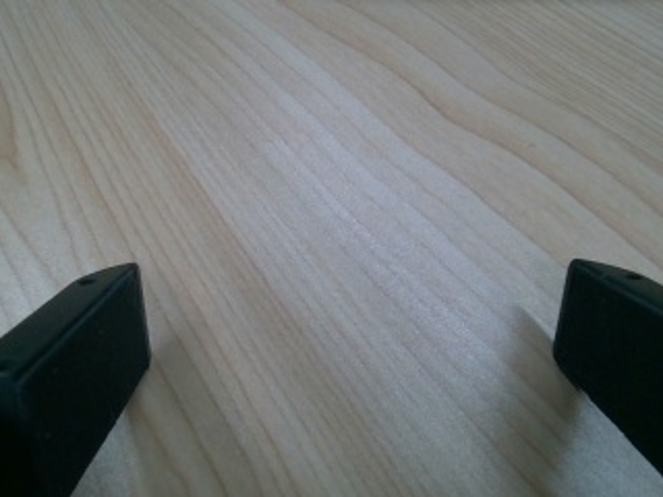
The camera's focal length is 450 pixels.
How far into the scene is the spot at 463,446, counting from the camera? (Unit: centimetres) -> 9.0 cm
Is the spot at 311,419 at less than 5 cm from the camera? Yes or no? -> No
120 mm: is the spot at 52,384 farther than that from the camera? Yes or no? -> No
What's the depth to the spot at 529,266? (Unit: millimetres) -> 110 mm
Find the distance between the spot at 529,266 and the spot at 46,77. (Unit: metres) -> 0.147 m
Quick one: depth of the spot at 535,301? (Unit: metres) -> 0.106 m
